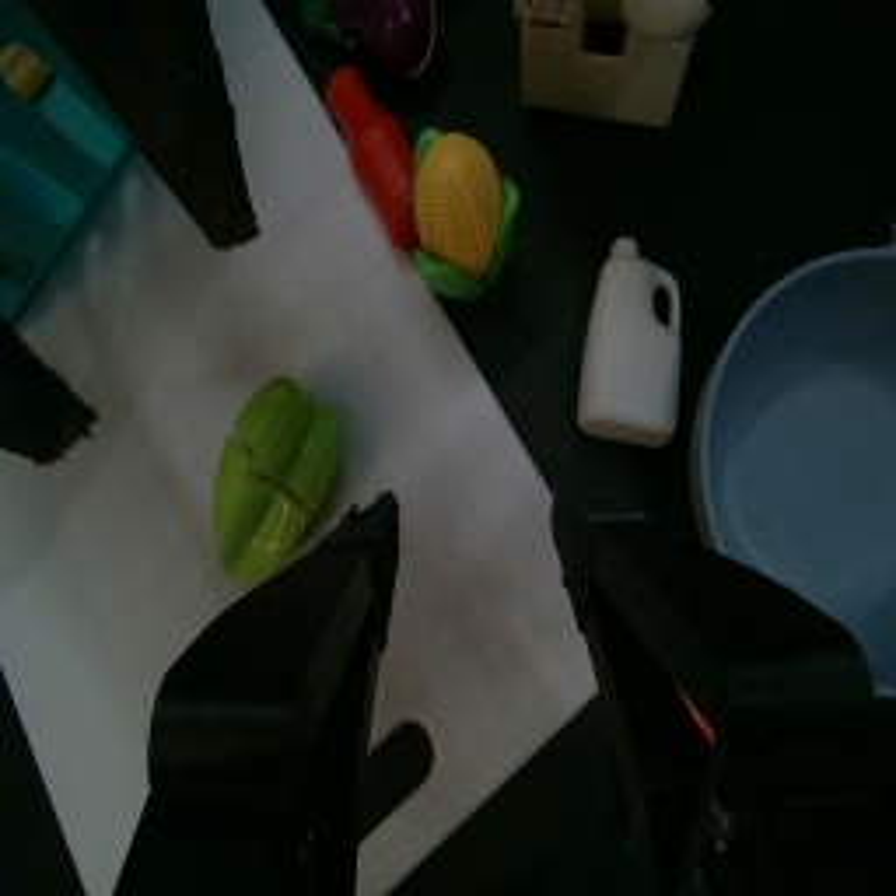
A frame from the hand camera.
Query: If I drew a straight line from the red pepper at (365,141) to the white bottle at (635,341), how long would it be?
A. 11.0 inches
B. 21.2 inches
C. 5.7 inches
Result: C. 5.7 inches
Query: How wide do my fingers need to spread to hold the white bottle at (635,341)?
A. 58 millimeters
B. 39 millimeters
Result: B. 39 millimeters
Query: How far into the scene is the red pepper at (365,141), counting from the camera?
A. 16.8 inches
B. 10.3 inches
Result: B. 10.3 inches
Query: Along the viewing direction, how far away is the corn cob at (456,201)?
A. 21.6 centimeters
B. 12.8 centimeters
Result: A. 21.6 centimeters
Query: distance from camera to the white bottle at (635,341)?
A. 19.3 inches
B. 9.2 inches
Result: B. 9.2 inches
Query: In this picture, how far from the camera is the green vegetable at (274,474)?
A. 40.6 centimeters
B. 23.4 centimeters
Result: B. 23.4 centimeters
